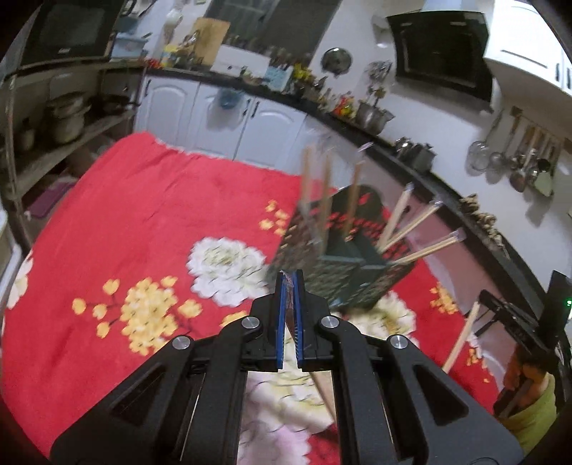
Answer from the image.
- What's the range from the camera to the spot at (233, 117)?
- 140.2 cm
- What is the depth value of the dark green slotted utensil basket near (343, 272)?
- 22.4 cm
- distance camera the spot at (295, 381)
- 18.8 cm
